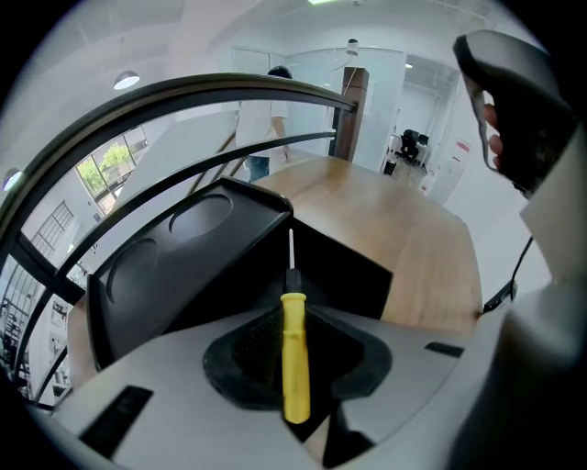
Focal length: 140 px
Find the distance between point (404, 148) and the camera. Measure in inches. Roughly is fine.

124 inches

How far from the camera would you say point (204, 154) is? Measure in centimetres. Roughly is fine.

143 centimetres

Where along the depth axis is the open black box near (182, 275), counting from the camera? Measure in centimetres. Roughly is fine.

10 centimetres

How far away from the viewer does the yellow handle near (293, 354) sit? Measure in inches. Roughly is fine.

3 inches

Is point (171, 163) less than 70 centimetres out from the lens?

no

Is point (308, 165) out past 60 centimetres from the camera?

no

